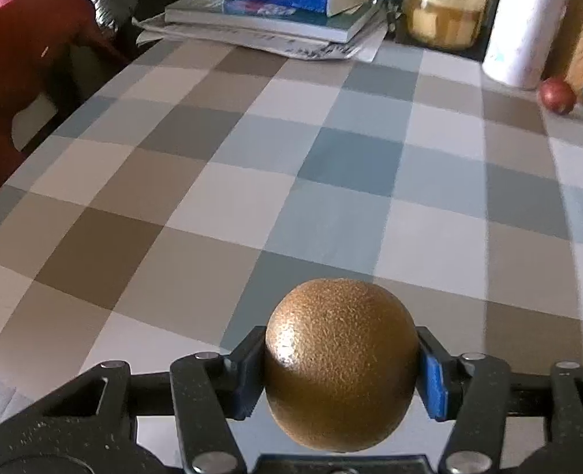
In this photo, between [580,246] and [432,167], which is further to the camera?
[432,167]

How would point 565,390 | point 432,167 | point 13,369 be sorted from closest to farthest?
point 565,390
point 13,369
point 432,167

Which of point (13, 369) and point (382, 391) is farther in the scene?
point (13, 369)

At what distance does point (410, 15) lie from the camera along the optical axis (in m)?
0.432

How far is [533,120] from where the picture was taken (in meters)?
0.342

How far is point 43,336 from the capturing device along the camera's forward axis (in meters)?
0.205

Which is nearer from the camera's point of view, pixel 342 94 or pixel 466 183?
pixel 466 183

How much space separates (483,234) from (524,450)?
13.8 centimetres

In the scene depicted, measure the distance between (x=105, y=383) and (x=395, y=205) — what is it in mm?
217

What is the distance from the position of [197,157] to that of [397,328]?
0.221 meters

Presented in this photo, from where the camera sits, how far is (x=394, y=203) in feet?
0.881

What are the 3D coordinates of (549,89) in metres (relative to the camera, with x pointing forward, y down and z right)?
(0.341, -0.144, 0.243)

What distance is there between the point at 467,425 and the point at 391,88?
350 mm

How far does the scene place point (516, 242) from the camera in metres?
0.245

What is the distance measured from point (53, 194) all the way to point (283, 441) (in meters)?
0.232

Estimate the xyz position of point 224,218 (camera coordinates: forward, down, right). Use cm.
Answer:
(26.1, -1.1, -4.1)

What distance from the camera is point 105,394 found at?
82 mm

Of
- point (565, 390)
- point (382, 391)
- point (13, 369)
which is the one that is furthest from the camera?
point (13, 369)

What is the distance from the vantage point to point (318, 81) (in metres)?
0.372

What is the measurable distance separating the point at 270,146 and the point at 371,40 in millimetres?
227

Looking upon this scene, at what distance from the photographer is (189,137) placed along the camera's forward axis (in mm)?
316

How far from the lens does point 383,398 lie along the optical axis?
0.370 feet

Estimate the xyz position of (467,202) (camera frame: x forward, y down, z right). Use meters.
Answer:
(0.270, -0.023, 0.116)
